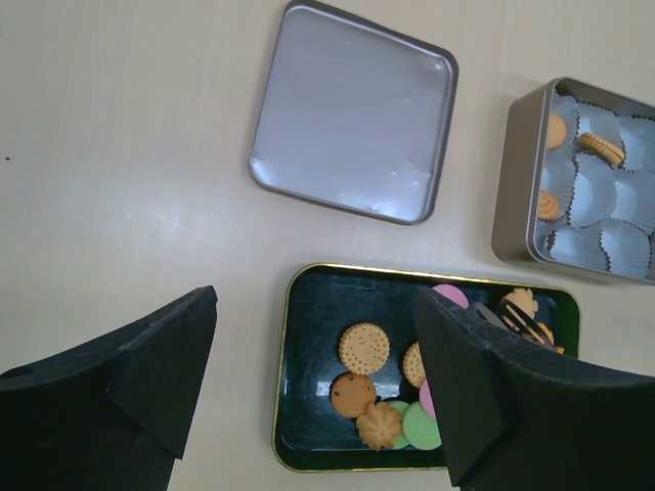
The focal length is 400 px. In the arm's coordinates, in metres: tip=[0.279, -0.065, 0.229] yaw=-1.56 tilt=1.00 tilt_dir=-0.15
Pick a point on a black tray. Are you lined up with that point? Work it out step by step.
Black tray: pixel (331, 297)
Spot straight below the gripper: (264, 291)
Gap right in the image ≈ 0.061 m
Gap up in the image ≈ -0.007 m
Image right, in the arm's axes = (cos(yaw), sin(yaw)) = (cos(-1.56), sin(-1.56)) = (0.011, -1.000)
Image up, in the arm's axes = (-sin(yaw), cos(yaw)) = (1.000, 0.011)
Move = gap right × image right + gap up × image up = 0.061 × (0.011, -1.000) + (-0.007) × (1.000, 0.011) = (-0.006, -0.061) m
Target = tip + move = (0.279, -0.065) + (-0.006, -0.061) = (0.273, -0.126) m
Length of the move = √((-0.006)² + (-0.061)²) = 0.061 m
Lined up (within 0.02 m)? 0.061 ≥ 0.02, so no
